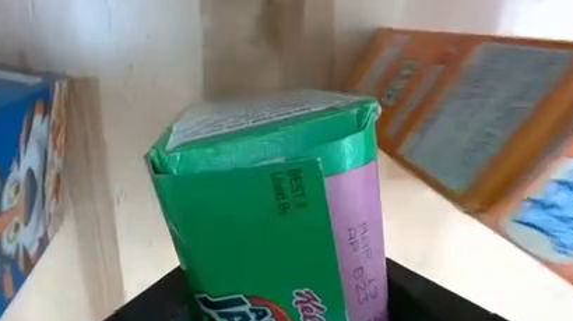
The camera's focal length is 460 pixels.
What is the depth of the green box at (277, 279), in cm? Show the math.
Actual size ≈ 3.7 cm
Edges: (190, 287), (384, 270)
Size in pixels = √((384 − 190)² + (287 − 270)²) = 195 px
Depth = focal length × actual size ÷ size in pixels = 460 × 3.7 ÷ 195 = 8.7 cm
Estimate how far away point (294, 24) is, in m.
0.20
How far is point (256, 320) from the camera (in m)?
0.09
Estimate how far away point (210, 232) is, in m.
0.08
